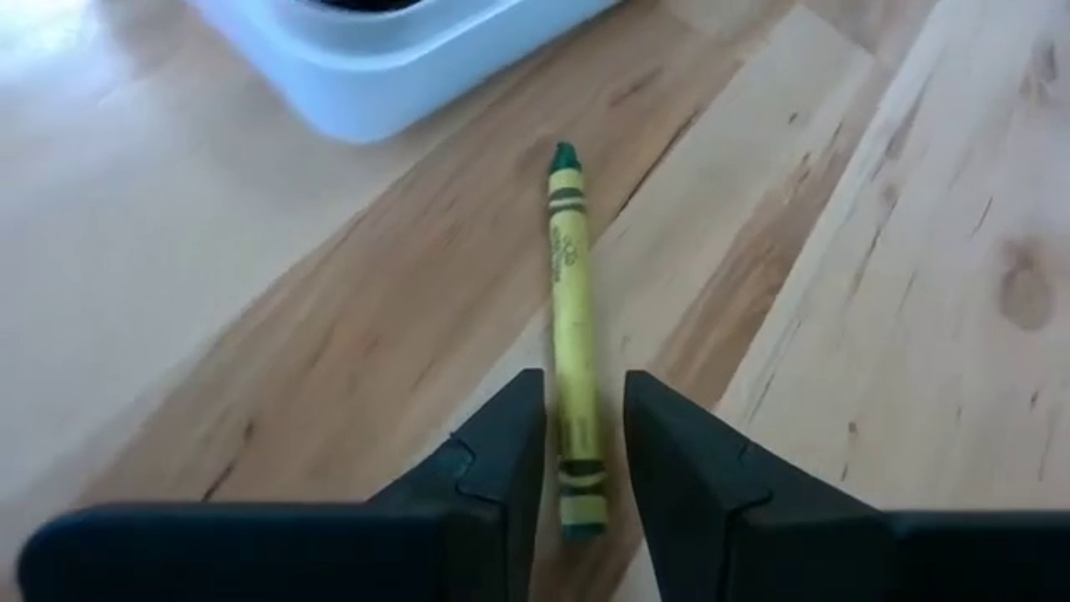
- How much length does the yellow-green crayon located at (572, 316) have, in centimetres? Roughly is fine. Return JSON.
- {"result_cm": 8}
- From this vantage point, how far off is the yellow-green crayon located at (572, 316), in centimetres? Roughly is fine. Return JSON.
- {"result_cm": 11}
